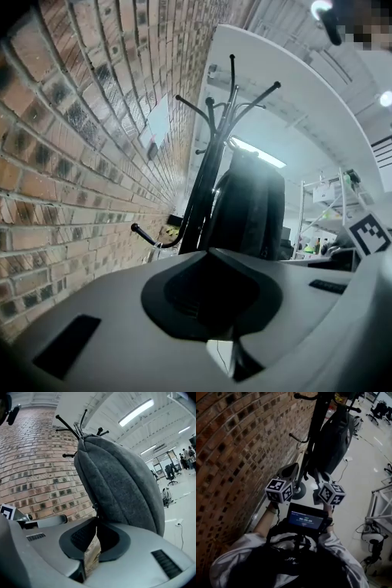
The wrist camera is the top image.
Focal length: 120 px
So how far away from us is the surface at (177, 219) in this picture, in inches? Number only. 99.4
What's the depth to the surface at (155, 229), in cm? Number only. 153.7
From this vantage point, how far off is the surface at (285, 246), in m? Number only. 2.308
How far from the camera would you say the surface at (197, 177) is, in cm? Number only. 29.7
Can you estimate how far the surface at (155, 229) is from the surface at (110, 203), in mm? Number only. 1193
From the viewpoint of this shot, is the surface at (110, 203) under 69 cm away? yes
